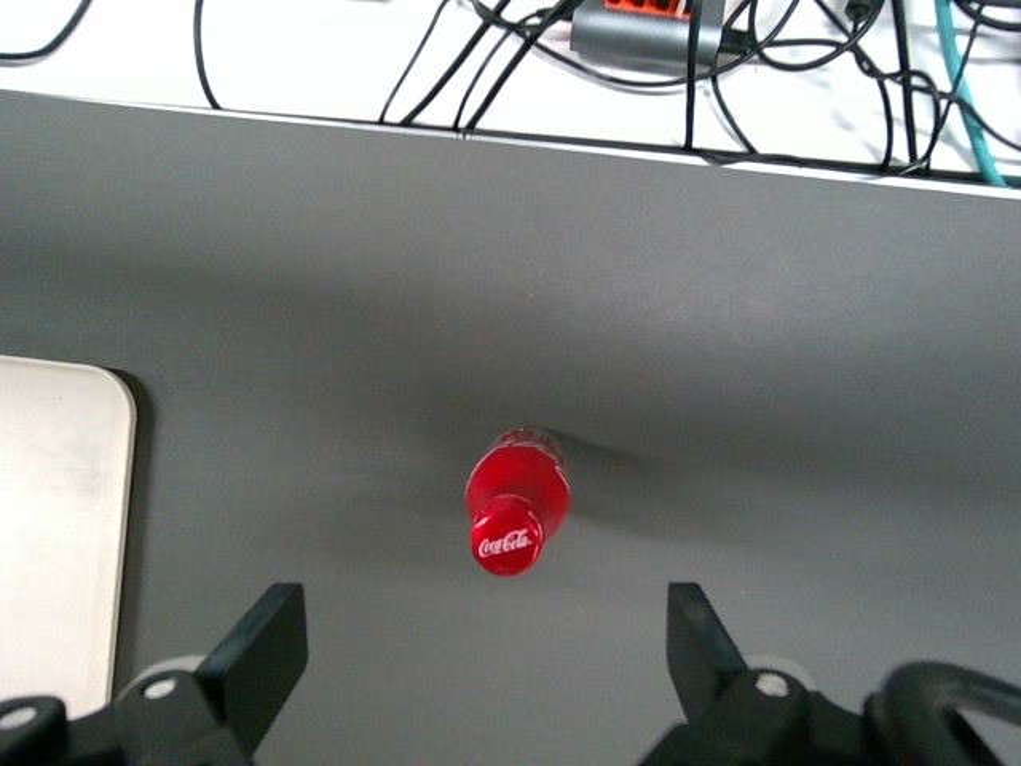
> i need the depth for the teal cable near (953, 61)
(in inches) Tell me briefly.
From the viewpoint of this photo, the teal cable near (953, 61) is 15.4 inches away.
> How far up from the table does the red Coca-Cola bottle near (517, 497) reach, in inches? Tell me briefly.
The red Coca-Cola bottle near (517, 497) stands 7.2 inches high.
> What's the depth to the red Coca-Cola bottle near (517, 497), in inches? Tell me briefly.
In this image, the depth of the red Coca-Cola bottle near (517, 497) is roughly 9.6 inches.
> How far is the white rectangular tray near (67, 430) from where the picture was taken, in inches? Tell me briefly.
The white rectangular tray near (67, 430) has a depth from the camera of 16.5 inches.
